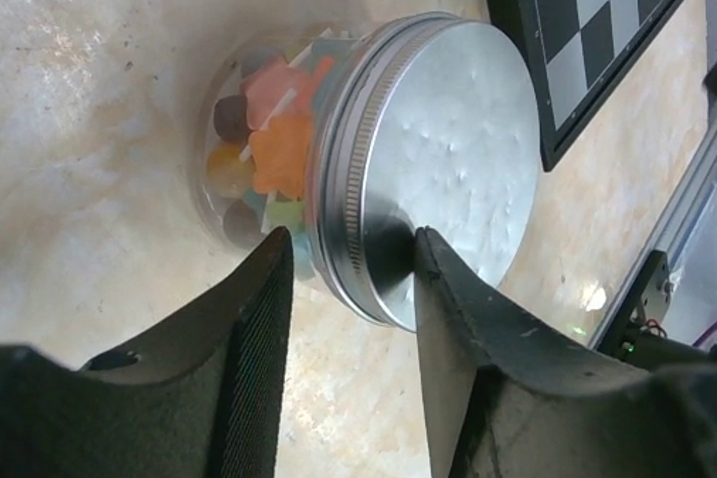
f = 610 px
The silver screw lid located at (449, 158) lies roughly 32 millimetres from the fingertips.
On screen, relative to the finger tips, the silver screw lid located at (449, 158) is higher.
